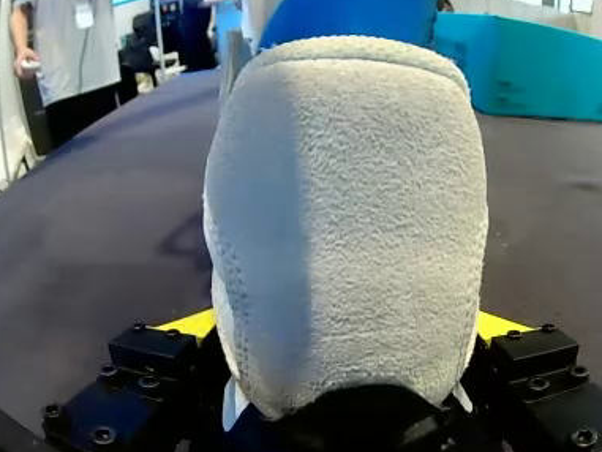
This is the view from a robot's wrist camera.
Question: Is the separation between the spot at pixel 108,304 and the camera under 110 millimetres? True or false?
Answer: false

Question: Who is nearer to the camera, the spot at pixel 101,122 or the spot at pixel 329,340?
Answer: the spot at pixel 329,340

Question: Which one is more in the foreground, the spot at pixel 514,313 or the spot at pixel 270,124?
Answer: the spot at pixel 270,124

Question: Looking at this photo, what's the depth of the spot at pixel 383,68? No need to be exact. Say it as you would aloud.
Answer: sixty-one millimetres

Question: What distance separates the spot at pixel 108,304 from the spot at pixel 329,340? No need to be exact. Say it as you would aloud.
Answer: one hundred fifty-six millimetres

Question: Looking at this photo, what's the depth of the spot at pixel 375,116? No need to be exact. Say it as you would aloud.
Answer: sixty-one millimetres

Question: Tell me the distance between the spot at pixel 514,313 and the spot at pixel 101,122. No need to be exact. Say it as you would aloud.
Answer: six hundred forty-two millimetres

